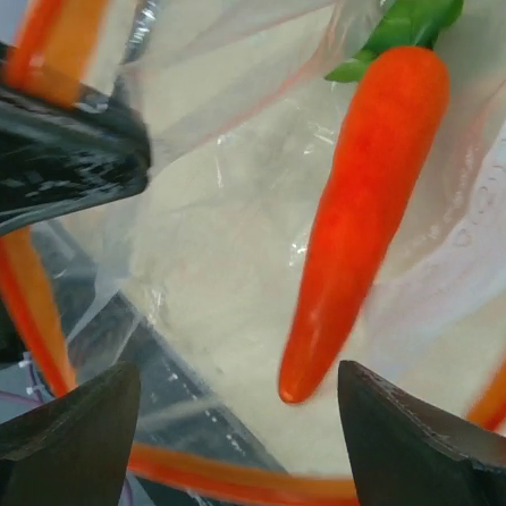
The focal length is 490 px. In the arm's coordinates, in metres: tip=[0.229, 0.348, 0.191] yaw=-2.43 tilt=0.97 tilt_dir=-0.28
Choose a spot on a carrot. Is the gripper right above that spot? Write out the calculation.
Carrot: pixel (398, 103)
Where the gripper would land: (427, 316)
Gap right in the picture ≈ 0.011 m, after correcting for the viewing angle (in raw pixels, the point is left of the landing spot)
Gap up in the picture ≈ 0.106 m
Picture right, in the arm's axes = (cos(yaw), sin(yaw)) = (cos(-2.43), sin(-2.43)) = (-0.757, -0.653)
Picture up, in the arm's axes = (-sin(yaw), cos(yaw)) = (0.653, -0.757)
Move = gap right × picture right + gap up × picture up = 0.011 × (-0.757, -0.653) + 0.106 × (0.653, -0.757) = (0.061, -0.087) m
Goal = tip + move = (0.229, 0.348) + (0.061, -0.087) = (0.290, 0.261) m
Length of the move = √(0.061² + (-0.087)²) = 0.106 m
Lined up (within 0.02 m)? 0.106 ≥ 0.02, so no
